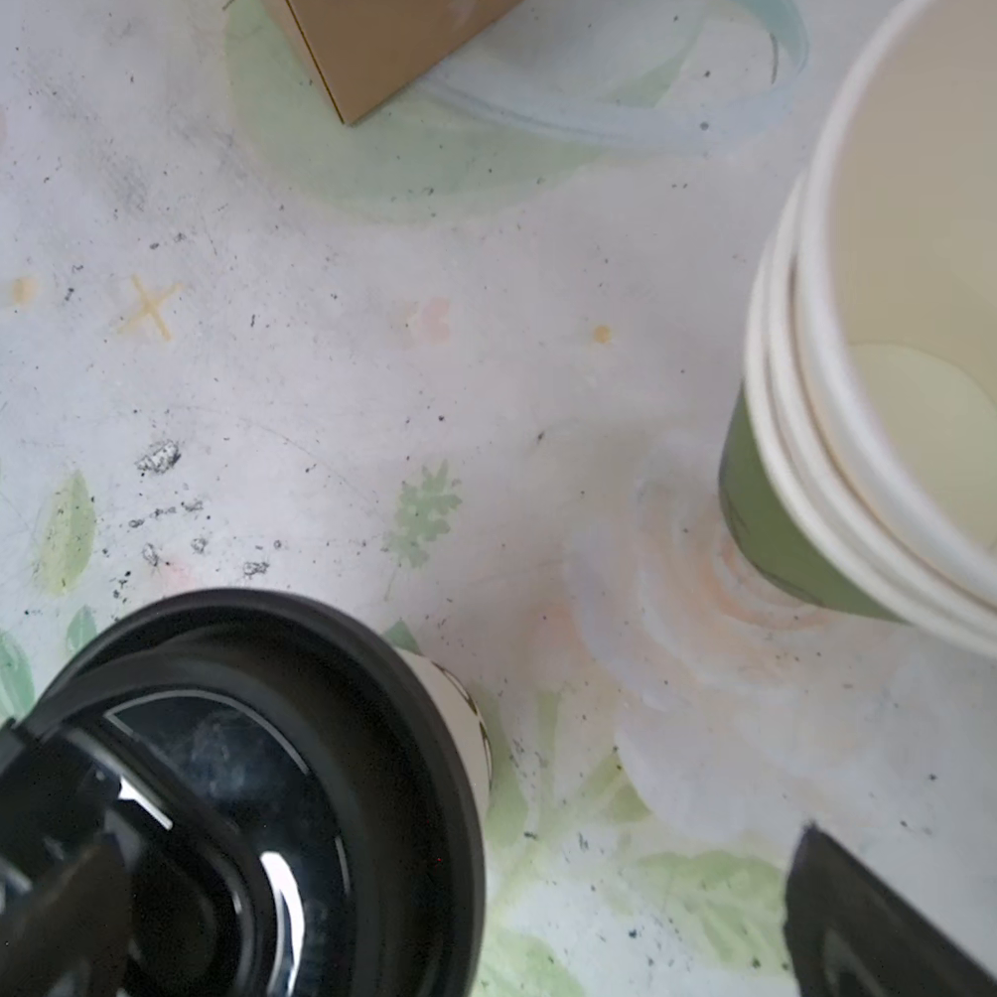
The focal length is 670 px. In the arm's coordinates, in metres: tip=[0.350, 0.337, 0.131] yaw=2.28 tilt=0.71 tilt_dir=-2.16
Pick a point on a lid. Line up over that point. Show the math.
Lid: pixel (347, 735)
Spot straight below the gripper: (460, 854)
Gap right in the image ≈ -0.016 m
Gap up in the image ≈ 0.016 m
Image right, in the arm's axes = (cos(yaw), sin(yaw)) = (cos(2.28), sin(2.28)) = (-0.651, 0.759)
Image up, in the arm's axes = (-sin(yaw), cos(yaw)) = (-0.759, -0.651)
Move = gap right · image right + gap up · image up = -0.016 · (-0.651, 0.759) + 0.016 · (-0.759, -0.651) = (-0.002, -0.023) m
Goal = tip + move = (0.350, 0.337) + (-0.002, -0.023) = (0.348, 0.314) m
Distance to move = √((-0.002)² + (-0.023)²) = 0.023 m
Already lined up (within 0.02 m)? 0.023 ≥ 0.02, so no
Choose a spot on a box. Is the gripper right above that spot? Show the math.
Box: pixel (398, 13)
Spot straight below the gripper: (460, 854)
Gap right in the image ≈ -0.038 m
Gap up in the image ≈ 0.229 m
Image right, in the arm's axes = (cos(yaw), sin(yaw)) = (cos(2.28), sin(2.28)) = (-0.651, 0.759)
Image up, in the arm's axes = (-sin(yaw), cos(yaw)) = (-0.759, -0.651)
Move = gap right · image right + gap up · image up = -0.038 · (-0.651, 0.759) + 0.229 · (-0.759, -0.651) = (-0.149, -0.178) m
Goal = tip + move = (0.350, 0.337) + (-0.149, -0.178) = (0.201, 0.159) m
Distance to move = √((-0.149)² + (-0.178)²) = 0.232 m
Lined up (within 0.02 m)? 0.232 ≥ 0.02, so no
